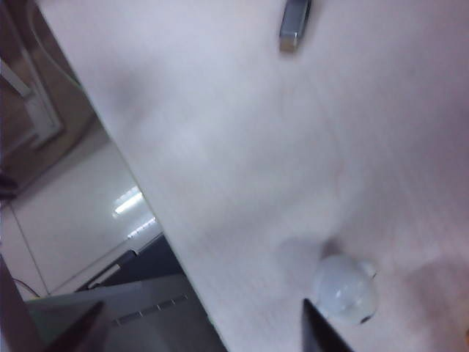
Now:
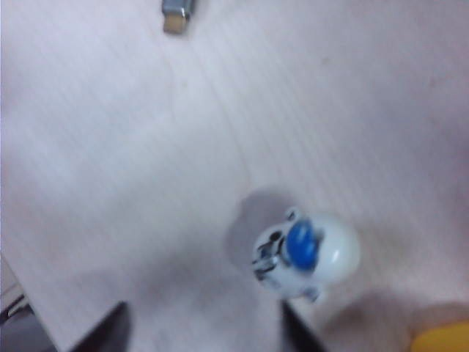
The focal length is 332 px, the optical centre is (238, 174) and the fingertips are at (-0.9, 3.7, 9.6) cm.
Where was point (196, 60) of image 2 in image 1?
[304, 72]
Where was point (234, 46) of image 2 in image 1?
[335, 61]
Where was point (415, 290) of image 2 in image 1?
out of view
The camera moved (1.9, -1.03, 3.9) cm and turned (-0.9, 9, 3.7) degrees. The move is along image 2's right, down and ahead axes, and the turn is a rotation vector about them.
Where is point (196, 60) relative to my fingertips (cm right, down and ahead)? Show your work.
Same point in image 1: (304, 72)
Lens distortion: small
Without the rotation = (304, 72) rotated by (0.9, -9, -3.7) degrees = (244, 66)
Parallax in x = 244 - 196 = 48 px
Pixels from centre = 244 - 238 = 6 px
Depth = (focal length * move right - pixels from centre * move ahead) / parallax = (332 * 1.9 - 6 * 3.9) / 48 = (630.8 - 23.4) / 48 = 607.4 / 48 = 12.7 cm
Right of the camera = (x - centre x) * depth / focal length = (196 - 238) * 12.7 / 332 = -1.6 cm
Down from the camera = (y - centre y) * depth / focal length = (60 - 174) * 12.7 / 332 = -4.4 cm
From the fingertips = (right, down, depth) - fingertips = (-1.6, -4.4, 12.7) - (-0.9, 3.7, 9.6) = (-0.7, -8.1, 3.1) cm
Between the fingers? no
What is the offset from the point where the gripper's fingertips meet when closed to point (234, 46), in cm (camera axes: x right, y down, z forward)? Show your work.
Same point in image 1: (335, 61)
Lens distortion: small
Without the rotation = (335, 61) rotated by (0.9, -9, -3.7) degrees = (273, 54)
Parallax in x = 273 - 234 = 39 px
Pixels from centre = 273 - 238 = 35 px
Depth = (focal length * move right - pixels from centre * move ahead) / parallax = (332 * 1.9 - 35 * 3.9) / 39 = (630.8 - 136.5) / 39 = 494.3 / 39 = 12.7 cm
Right of the camera = (x - centre x) * depth / focal length = (234 - 238) * 12.7 / 332 = -0.2 cm
Down from the camera = (y - centre y) * depth / focal length = (46 - 174) * 12.7 / 332 = -4.9 cm
From the fingertips = (right, down, depth) - fingertips = (-0.2, -4.9, 12.7) - (-0.9, 3.7, 9.6) = (0.7, -8.6, 3.1) cm
Between the fingers? no
